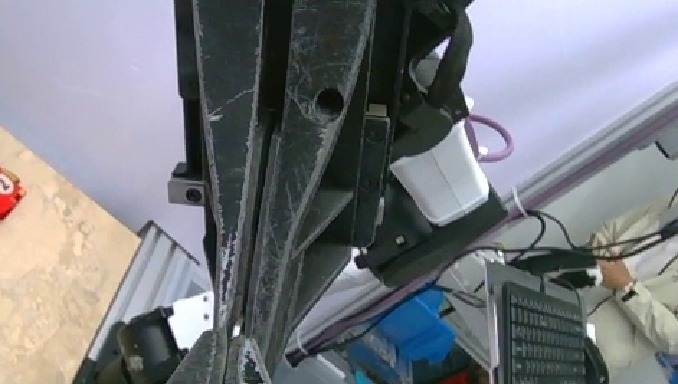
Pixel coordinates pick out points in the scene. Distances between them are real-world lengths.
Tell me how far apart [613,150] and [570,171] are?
5.2cm

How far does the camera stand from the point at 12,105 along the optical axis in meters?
0.785

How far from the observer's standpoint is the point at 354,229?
0.219 m

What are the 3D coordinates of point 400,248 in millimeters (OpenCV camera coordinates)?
(52, 50, 548)

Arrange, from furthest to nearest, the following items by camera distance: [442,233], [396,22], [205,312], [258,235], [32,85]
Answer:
[32,85] → [205,312] → [442,233] → [396,22] → [258,235]

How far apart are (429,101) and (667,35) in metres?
0.550

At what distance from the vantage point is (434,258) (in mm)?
561

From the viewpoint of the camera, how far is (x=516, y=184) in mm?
840

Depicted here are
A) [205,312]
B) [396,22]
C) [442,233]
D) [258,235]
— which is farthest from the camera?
[205,312]

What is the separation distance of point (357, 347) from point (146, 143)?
1.882 ft

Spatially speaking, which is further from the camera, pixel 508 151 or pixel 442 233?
pixel 508 151

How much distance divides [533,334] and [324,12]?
0.681 metres

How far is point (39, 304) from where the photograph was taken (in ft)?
2.164

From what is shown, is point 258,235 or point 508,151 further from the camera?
point 508,151

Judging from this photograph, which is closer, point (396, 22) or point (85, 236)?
point (396, 22)

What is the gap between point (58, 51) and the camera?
75.3 centimetres

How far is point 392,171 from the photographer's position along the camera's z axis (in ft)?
1.531

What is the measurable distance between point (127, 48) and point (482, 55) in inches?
16.81

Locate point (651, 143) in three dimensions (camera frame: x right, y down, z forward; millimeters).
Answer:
(367, -56, 791)

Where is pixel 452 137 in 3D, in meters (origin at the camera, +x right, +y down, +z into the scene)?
(0.073, -0.035, 0.423)

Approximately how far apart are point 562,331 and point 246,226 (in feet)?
2.678

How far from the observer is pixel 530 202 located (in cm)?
81.9

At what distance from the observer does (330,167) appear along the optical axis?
0.205 m
